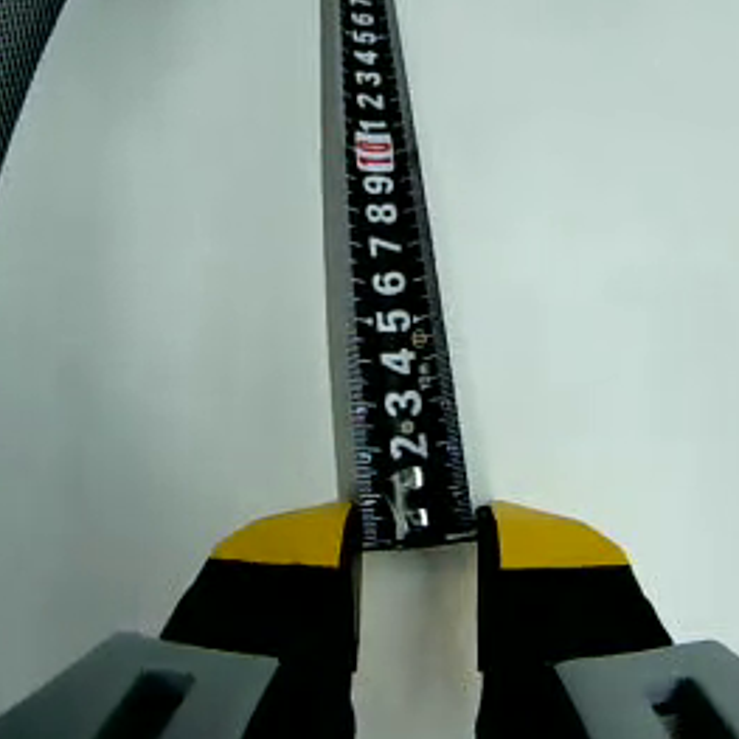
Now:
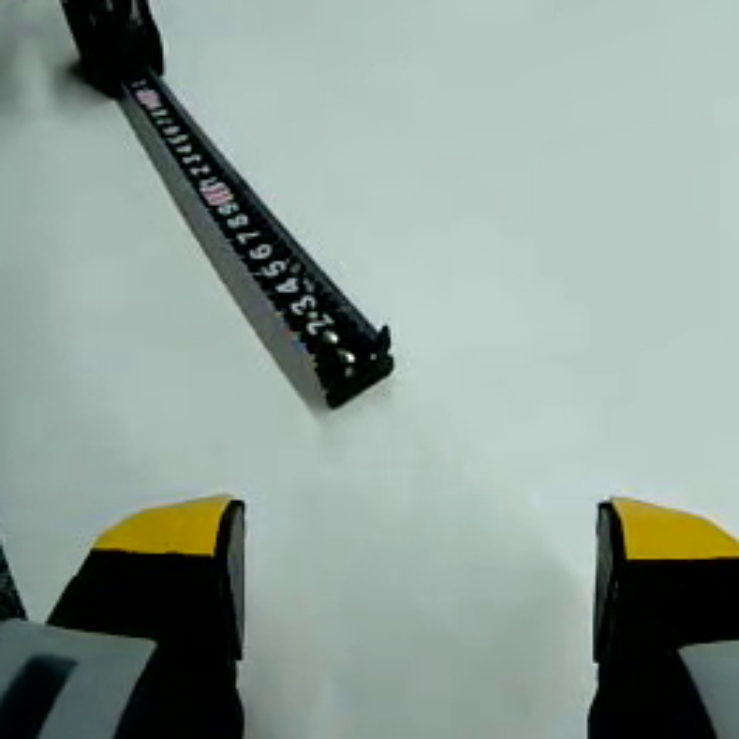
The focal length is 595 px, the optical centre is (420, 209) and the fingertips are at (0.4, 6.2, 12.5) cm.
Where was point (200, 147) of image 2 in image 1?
[385, 48]
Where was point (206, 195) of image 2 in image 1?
[358, 116]
